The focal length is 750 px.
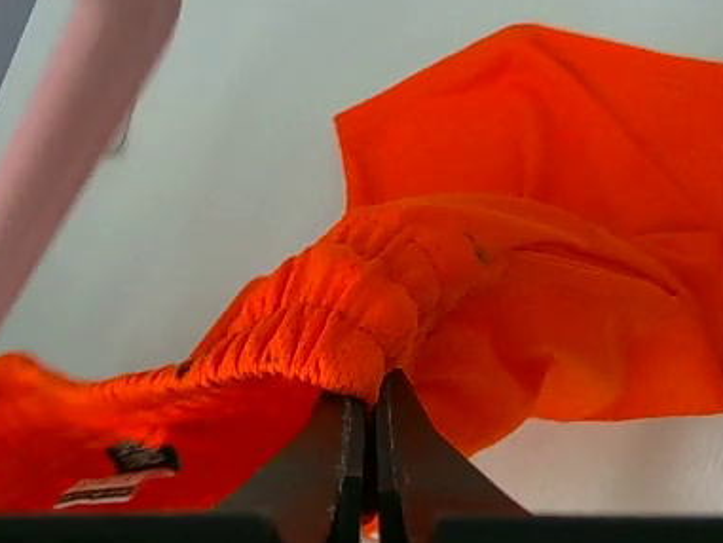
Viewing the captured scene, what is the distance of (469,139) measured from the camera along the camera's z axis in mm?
450

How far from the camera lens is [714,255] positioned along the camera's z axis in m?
0.38

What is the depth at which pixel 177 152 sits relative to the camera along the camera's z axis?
1.788ft

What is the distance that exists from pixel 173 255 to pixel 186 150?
77mm

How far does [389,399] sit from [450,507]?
0.04 metres

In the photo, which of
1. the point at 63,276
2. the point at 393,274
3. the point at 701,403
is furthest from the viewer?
the point at 63,276

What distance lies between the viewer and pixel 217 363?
0.462 feet

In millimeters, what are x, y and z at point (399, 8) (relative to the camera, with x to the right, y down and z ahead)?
(25, -172, 489)

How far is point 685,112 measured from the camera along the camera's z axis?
0.40 metres

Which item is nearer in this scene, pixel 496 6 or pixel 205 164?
pixel 496 6

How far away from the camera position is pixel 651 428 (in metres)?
0.38

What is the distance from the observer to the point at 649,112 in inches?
16.10

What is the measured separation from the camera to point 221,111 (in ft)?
1.75

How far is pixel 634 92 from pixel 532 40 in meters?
0.07

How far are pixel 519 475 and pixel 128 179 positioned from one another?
353 mm

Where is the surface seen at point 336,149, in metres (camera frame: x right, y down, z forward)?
(-0.016, -0.080, 0.490)

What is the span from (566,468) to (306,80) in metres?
0.30

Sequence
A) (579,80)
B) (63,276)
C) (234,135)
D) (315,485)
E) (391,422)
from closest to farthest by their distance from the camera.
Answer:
(315,485) → (391,422) → (579,80) → (234,135) → (63,276)

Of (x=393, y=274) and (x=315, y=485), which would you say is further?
(x=393, y=274)

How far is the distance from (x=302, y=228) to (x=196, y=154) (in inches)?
4.25

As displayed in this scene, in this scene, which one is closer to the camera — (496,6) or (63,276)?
(496,6)

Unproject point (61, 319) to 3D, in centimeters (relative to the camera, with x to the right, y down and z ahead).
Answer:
(-22.5, 3.7, 56.2)

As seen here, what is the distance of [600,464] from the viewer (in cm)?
39.0
